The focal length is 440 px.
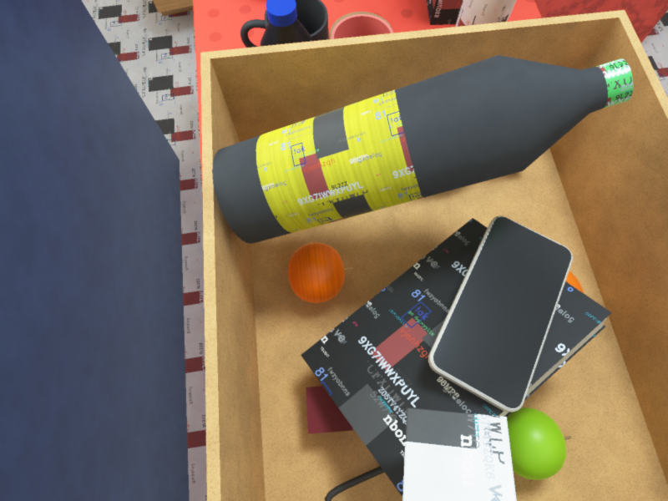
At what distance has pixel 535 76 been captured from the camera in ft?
0.98

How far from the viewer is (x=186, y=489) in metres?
1.10

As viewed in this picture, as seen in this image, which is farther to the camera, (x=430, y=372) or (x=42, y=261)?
(x=42, y=261)

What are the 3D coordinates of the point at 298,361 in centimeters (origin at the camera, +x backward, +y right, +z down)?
(-46.5, -3.8, 11.7)

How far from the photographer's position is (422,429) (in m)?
0.26

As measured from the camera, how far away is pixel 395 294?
1.365ft

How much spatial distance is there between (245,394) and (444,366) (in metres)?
0.17

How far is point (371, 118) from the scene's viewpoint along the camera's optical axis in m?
0.32

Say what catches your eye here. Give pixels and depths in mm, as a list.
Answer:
- cube [324, 412]: 408 mm
- bottle [408, 144]: 313 mm
- phone [502, 314]: 356 mm

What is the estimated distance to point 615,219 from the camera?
449 millimetres

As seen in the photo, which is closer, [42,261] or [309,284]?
[309,284]

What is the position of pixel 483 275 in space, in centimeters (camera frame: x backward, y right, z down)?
(-36.9, 12.6, 2.1)

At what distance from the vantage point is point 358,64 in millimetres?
428

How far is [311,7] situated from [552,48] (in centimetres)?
30.0

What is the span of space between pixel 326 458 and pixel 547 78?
38.0 centimetres

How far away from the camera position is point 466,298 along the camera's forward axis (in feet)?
1.18

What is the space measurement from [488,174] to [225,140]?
25.0 cm

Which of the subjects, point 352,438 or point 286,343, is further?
point 286,343
